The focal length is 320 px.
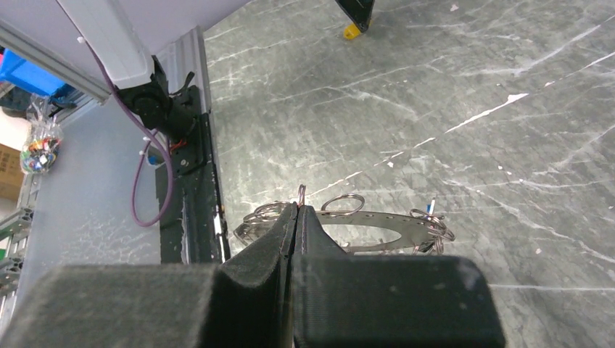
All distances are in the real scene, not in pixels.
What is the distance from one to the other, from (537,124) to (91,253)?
730 millimetres

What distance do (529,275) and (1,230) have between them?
100.9 cm

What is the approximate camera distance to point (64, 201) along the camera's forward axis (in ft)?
2.254

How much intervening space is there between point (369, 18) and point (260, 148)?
26.4 cm

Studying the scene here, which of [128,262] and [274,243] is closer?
[274,243]

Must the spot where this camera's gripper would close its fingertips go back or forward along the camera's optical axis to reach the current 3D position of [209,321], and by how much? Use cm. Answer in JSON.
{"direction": "back", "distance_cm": 11.6}

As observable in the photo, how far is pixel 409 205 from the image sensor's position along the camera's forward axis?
14.61 inches

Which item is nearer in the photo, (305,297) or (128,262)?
(305,297)

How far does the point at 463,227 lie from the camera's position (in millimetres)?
338

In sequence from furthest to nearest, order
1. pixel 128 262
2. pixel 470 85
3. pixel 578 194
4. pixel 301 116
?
pixel 128 262, pixel 301 116, pixel 470 85, pixel 578 194

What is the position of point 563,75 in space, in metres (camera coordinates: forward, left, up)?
(0.356, -0.286, 0.111)

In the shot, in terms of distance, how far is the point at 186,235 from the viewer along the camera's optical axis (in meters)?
0.493

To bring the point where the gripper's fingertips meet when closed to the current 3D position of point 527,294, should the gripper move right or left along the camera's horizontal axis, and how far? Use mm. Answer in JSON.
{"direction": "right", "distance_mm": 207}

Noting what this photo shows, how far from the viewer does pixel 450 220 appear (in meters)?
0.346

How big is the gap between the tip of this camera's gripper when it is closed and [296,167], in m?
0.313

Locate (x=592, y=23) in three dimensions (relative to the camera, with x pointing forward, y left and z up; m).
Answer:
(0.365, -0.327, 0.175)

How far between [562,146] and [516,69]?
11.3 cm

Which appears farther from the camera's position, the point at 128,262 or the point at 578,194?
the point at 128,262

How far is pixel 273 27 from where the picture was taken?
2.027 ft

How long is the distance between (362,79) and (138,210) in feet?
1.489

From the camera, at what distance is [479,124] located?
1.228ft

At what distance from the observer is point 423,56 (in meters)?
0.445

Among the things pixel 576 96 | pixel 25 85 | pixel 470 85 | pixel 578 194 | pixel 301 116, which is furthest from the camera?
pixel 25 85

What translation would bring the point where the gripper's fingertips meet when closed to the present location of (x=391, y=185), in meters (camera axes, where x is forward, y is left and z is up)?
(0.241, -0.103, 0.002)

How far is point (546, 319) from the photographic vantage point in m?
0.280

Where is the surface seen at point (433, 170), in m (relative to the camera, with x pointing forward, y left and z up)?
(0.376, -0.144, 0.003)

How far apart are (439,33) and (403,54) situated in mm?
56
